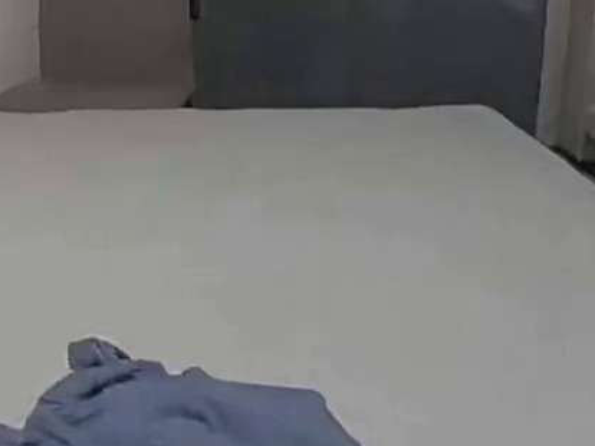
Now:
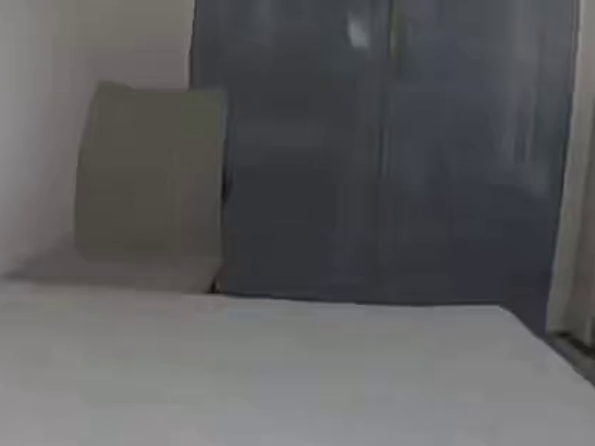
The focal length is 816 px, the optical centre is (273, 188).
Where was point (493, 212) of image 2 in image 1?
[477, 32]
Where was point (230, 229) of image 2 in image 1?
[203, 51]
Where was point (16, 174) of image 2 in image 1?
out of view
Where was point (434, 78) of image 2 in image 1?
out of view
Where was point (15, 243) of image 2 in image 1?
out of view
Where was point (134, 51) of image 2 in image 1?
out of view
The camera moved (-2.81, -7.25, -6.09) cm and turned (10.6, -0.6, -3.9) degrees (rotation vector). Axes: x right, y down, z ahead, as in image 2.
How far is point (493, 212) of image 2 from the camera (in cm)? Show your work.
Same point in image 1: (477, 32)
Lens distortion: too large to triangulate
Estimated depth ≈ 305.3 cm
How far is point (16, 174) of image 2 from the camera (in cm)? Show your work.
Same point in image 1: out of view, so can't triangulate
Estimated depth ≈ 285.2 cm
